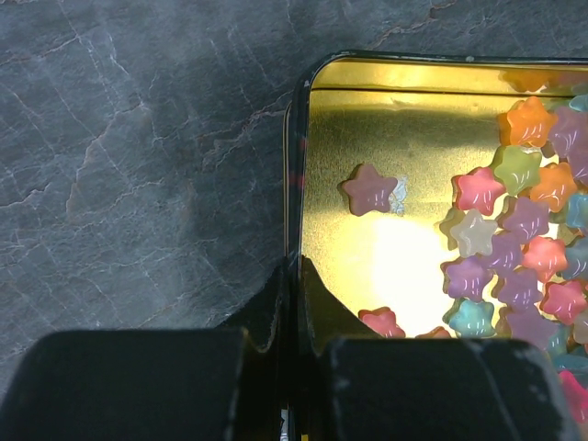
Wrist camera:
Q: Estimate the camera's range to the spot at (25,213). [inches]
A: 6.2 inches.
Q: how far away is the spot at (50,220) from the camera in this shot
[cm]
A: 16.0 centimetres.
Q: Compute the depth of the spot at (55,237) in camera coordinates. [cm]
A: 16.2 centimetres.
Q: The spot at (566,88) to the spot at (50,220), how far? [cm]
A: 24.0 centimetres.
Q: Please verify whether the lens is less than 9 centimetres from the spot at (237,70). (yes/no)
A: No.
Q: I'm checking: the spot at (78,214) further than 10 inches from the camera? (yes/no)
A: No.
